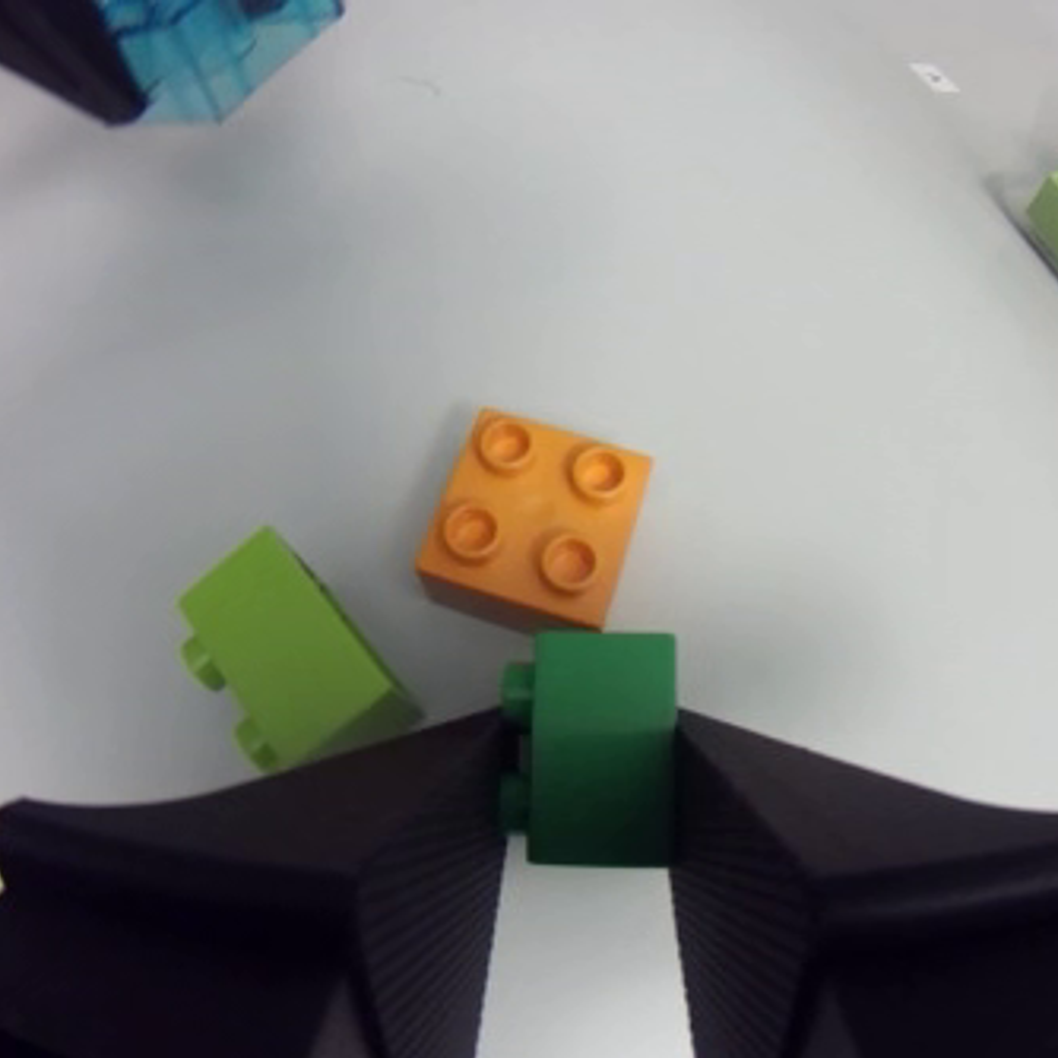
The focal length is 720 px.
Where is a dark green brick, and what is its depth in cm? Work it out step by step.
Position in the image: (597, 745)
Endpoints: (589, 631), (589, 866)
Span in the image = 866 - 631 = 235 px
Physical span ~ 3.1 cm
Depth = focal length * physical span / span in the image = 720 * 3.1 / 235 = 9.5 cm
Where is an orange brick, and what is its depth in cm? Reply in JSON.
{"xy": [533, 517], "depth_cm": 11.6}
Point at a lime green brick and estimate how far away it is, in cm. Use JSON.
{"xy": [296, 644], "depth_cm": 9.3}
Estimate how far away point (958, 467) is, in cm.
14.9
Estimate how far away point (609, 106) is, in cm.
18.5
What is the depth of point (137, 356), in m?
0.14
